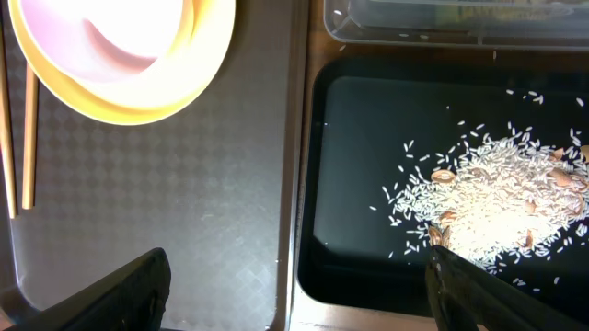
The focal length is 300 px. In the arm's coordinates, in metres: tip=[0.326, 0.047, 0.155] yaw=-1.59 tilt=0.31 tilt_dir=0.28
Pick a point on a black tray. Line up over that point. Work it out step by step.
Black tray: pixel (383, 99)
Spot straight below the gripper: (310, 179)
Gap right in the picture ~ 0.057 m
Gap up in the picture ~ 0.067 m
Picture right, in the arm's axes = (cos(yaw), sin(yaw)) = (cos(-1.59), sin(-1.59)) = (-0.019, -1.000)
Picture up, in the arm's axes = (-sin(yaw), cos(yaw)) = (1.000, -0.019)
Move = gap right * picture right + gap up * picture up = 0.057 * (-0.019, -1.000) + 0.067 * (1.000, -0.019) = (0.066, -0.058) m
Goal = tip + move = (0.326, 0.047) + (0.066, -0.058) = (0.392, -0.011) m
Length of the move = sqrt(0.066**2 + (-0.058)**2) = 0.088 m
Already lined up (within 0.02 m)? 0.088 >= 0.02, so no
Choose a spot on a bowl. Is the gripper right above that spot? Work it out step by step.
Bowl: pixel (215, 27)
Spot straight below the gripper: (310, 179)
Gap right in the picture ~ -0.076 m
Gap up in the picture ~ 0.123 m
Picture right, in the arm's axes = (cos(yaw), sin(yaw)) = (cos(-1.59), sin(-1.59)) = (-0.019, -1.000)
Picture up, in the arm's axes = (-sin(yaw), cos(yaw)) = (1.000, -0.019)
Move = gap right * picture right + gap up * picture up = -0.076 * (-0.019, -1.000) + 0.123 * (1.000, -0.019) = (0.124, 0.074) m
Goal = tip + move = (0.326, 0.047) + (0.124, 0.074) = (0.450, 0.121) m
Length of the move = sqrt(0.124**2 + 0.074**2) = 0.144 m
Lined up (within 0.02 m)? 0.144 >= 0.02, so no
